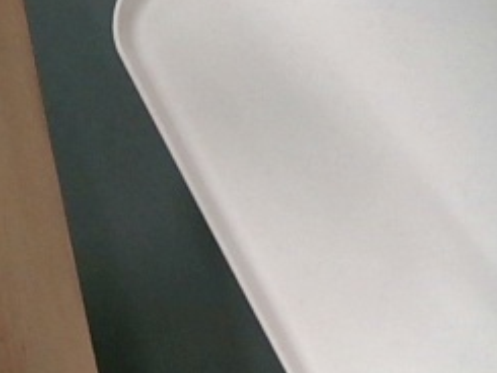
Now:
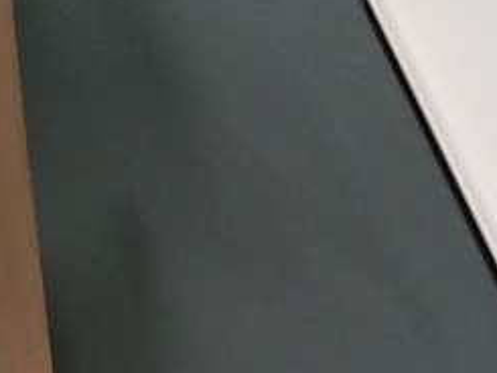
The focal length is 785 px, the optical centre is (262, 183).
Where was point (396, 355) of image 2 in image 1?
out of view
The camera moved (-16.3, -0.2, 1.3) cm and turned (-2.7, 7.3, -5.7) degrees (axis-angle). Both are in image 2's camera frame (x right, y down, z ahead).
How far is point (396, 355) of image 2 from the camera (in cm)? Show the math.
Match in image 1: out of view, so can't triangulate
Depth by eye ~ 36.4 cm
